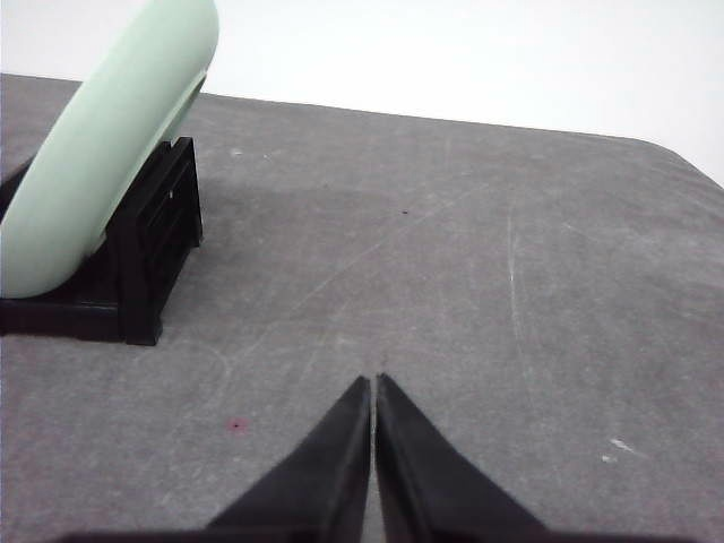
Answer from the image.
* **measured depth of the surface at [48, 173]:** 195 millimetres
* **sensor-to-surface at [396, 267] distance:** 379 millimetres
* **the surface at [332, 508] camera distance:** 70 millimetres
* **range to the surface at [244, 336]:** 300 millimetres
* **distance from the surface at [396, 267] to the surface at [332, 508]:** 312 millimetres
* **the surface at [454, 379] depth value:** 290 millimetres
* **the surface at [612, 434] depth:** 268 millimetres
